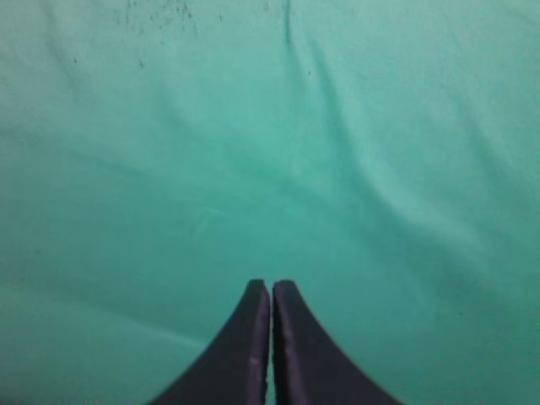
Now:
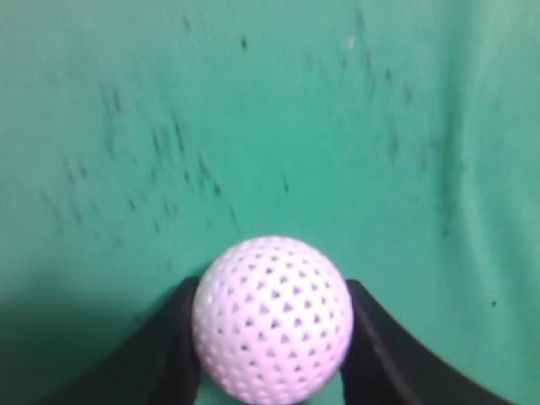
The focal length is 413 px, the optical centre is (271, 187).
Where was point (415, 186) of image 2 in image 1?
[275, 21]
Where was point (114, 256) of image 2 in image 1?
[137, 37]
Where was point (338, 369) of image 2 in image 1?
on the gripper
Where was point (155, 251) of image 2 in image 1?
[156, 37]
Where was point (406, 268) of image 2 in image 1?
[270, 57]
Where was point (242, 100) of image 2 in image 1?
out of view
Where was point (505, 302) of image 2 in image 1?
[315, 76]
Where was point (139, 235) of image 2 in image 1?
[150, 30]
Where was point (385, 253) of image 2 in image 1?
[261, 49]
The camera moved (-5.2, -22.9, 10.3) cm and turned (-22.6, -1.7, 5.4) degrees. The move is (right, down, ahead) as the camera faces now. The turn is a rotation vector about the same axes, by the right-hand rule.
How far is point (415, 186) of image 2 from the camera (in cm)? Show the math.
In image 1: (275, 21)
Lens distortion: small
With the camera's turn undone = (275, 21) rotated by (22.6, 1.7, -5.4) degrees = (261, -219)
Disparity in y = -219 - 186 = -405 px
Pixels from centre = -219 - 187 = -406 px
Depth = (focal length * move down - pixels from centre * move ahead) / disparity = (413 * (-22.9) - (-406) * 10.3) / (-405) = (-9457.7 - (-4181.8)) / (-405) = -5275.9 / (-405) = 13.0 cm
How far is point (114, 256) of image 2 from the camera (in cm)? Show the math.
In image 1: (137, 37)
Lens distortion: small
With the camera's turn undone = (137, 37) rotated by (22.6, 1.7, -5.4) degrees = (91, -170)
Disparity in y = -170 - 256 = -426 px
Pixels from centre = -170 - 187 = -357 px
Depth = (focal length * move down - pixels from centre * move ahead) / disparity = (413 * (-22.9) - (-357) * 10.3) / (-426) = (-9457.7 - (-3677.1)) / (-426) = -5780.6 / (-426) = 13.6 cm
